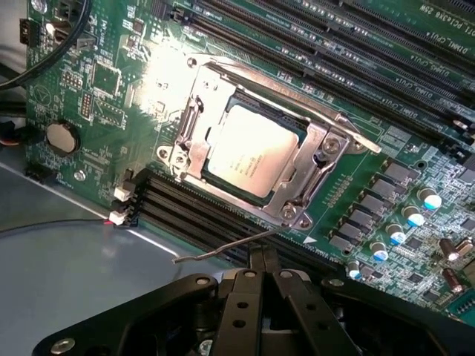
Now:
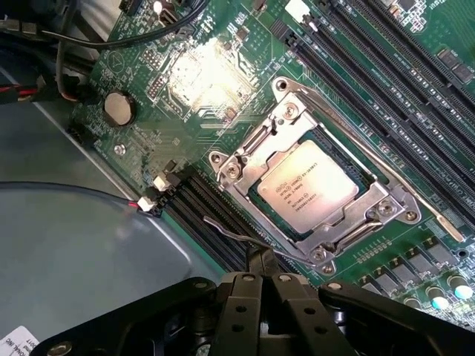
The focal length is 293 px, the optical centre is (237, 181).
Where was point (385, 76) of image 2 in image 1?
[281, 17]
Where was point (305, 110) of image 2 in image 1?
[221, 78]
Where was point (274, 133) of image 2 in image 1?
[202, 110]
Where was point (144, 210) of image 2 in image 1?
[117, 223]
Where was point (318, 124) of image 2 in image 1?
[237, 87]
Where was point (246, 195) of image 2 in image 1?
[202, 178]
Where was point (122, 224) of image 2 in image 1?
[105, 243]
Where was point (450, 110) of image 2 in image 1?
[354, 28]
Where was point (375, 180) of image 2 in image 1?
[310, 122]
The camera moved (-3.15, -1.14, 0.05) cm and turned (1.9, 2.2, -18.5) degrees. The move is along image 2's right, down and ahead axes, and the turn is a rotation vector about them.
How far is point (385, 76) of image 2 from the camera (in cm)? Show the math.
Same point in image 1: (281, 17)
Lens distortion: small
Without the rotation = (281, 17) rotated by (-1.9, -2.2, 18.5) degrees = (316, 51)
Parallax in x = 316 − 385 = -69 px
Pixels from centre = 316 − 237 = 79 px
Depth = (focal length × move right − pixels from centre × move ahead) ÷ parallax = (293 × (-3.15) − 79 × 0.05) ÷ (-69) = (-922.95 − 3.95) ÷ (-69) = -926.9 ÷ (-69) = 13.4 cm
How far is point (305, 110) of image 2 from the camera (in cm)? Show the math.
Same point in image 1: (221, 78)
Lens distortion: small
Without the rotation = (221, 78) rotated by (-1.9, -2.2, 18.5) degrees = (242, 87)
Parallax in x = 242 − 305 = -63 px
Pixels from centre = 242 − 237 = 5 px
Depth = (focal length × move right − pixels from centre × move ahead) ÷ parallax = (293 × (-3.15) − 5 × 0.05) ÷ (-63) = (-922.95 − 0.25) ÷ (-63) = -923.2 ÷ (-63) = 14.7 cm
